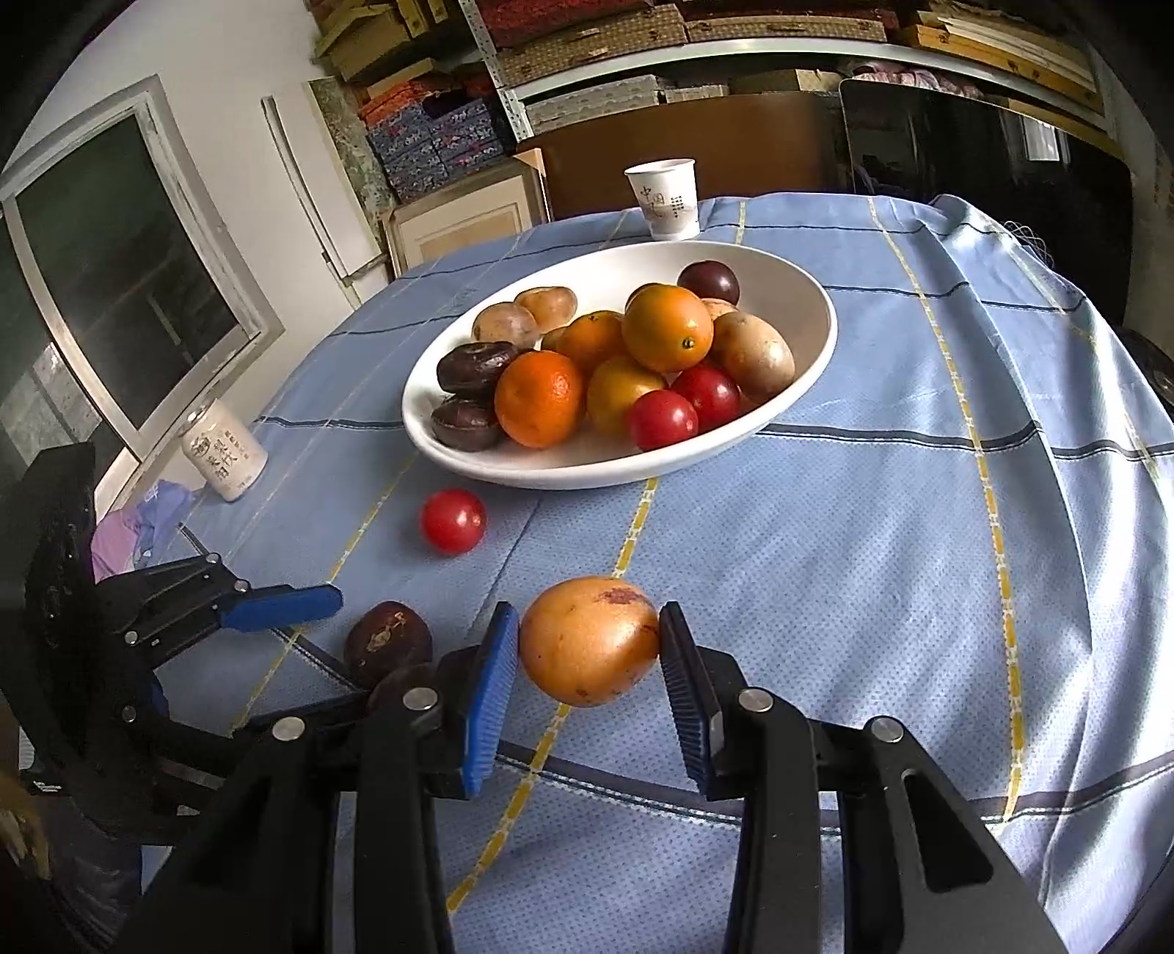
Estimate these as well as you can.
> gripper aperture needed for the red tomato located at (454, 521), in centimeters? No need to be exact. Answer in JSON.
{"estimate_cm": 3}
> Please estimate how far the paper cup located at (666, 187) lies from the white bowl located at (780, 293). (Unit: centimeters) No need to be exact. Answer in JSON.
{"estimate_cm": 22}
